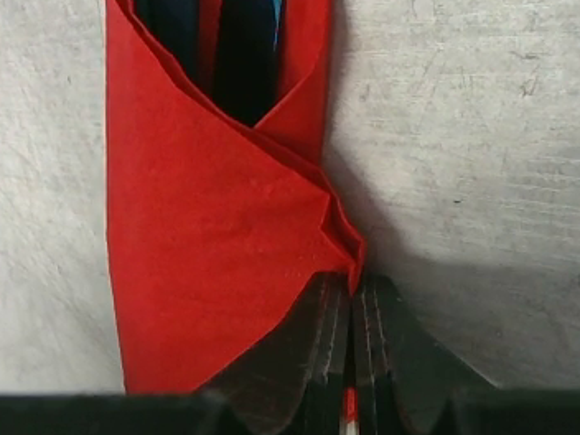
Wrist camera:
| lens-to-point (102, 228) distance | 253 mm |
| more distant of point (575, 252) / point (117, 30) | point (117, 30) |
| nearer item, point (205, 107) vs point (4, 201) | point (205, 107) |
| point (391, 226) camera depth | 141 mm |
| spatial distance point (117, 30) to point (102, 228) | 113 mm |
| point (308, 32) observed depth | 131 mm |
